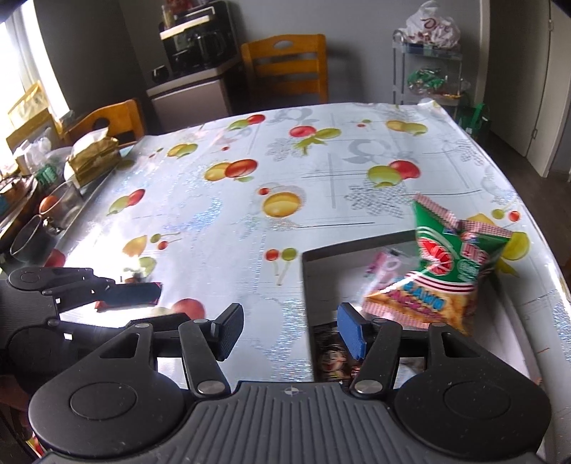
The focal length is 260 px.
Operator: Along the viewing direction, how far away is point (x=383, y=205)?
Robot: 33.7 cm
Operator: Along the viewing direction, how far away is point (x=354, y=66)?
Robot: 115.3 cm
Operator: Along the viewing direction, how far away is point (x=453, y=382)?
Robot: 4.9 cm
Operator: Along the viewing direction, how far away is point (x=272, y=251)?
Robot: 31.6 cm
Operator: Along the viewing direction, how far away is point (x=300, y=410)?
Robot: 4.7 cm
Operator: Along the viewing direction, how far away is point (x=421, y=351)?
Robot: 8.3 cm
